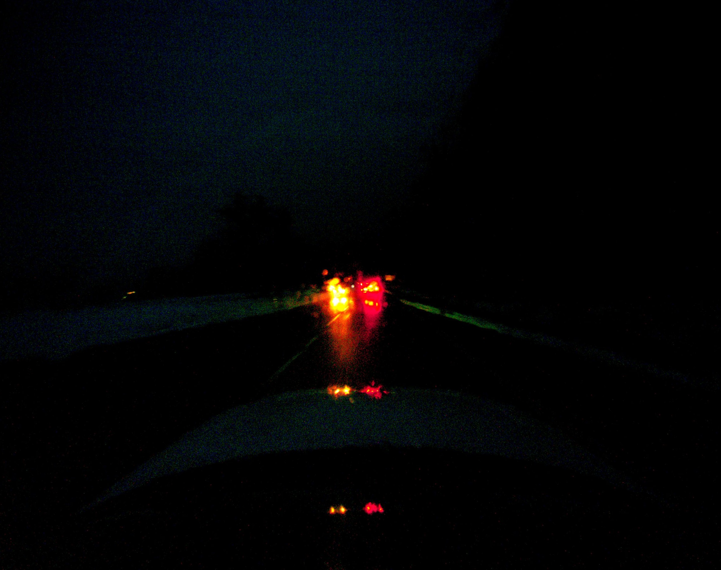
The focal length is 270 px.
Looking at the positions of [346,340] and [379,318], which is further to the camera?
[379,318]

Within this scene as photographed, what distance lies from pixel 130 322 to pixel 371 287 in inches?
939

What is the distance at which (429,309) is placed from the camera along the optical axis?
14.7 metres

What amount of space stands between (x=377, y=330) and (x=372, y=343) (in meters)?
1.95

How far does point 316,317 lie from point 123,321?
30.2ft

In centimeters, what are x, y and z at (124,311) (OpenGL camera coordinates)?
(-1699, -194, -1899)

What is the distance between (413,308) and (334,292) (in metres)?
24.2

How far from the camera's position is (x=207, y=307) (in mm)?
17031

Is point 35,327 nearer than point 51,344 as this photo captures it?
No

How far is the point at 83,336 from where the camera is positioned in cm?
961

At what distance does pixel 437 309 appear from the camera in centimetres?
1413

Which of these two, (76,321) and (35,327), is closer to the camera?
(35,327)

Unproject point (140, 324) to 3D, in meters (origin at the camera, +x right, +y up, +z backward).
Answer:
(-9.96, -1.78, -11.96)

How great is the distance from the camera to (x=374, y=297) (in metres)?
33.2

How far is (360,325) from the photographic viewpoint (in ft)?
33.7

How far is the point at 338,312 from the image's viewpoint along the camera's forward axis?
1522 centimetres

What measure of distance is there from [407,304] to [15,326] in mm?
20347

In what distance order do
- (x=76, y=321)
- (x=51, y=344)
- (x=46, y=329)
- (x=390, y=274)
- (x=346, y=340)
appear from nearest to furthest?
1. (x=346, y=340)
2. (x=51, y=344)
3. (x=46, y=329)
4. (x=76, y=321)
5. (x=390, y=274)

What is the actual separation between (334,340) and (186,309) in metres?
14.2

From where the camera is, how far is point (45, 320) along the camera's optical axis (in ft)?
50.8

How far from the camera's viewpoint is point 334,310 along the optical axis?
17.0 metres

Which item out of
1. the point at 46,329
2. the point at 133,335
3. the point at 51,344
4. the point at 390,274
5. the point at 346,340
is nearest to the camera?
the point at 346,340

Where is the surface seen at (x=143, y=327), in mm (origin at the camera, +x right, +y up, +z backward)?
(-9772, -1901, -11863)
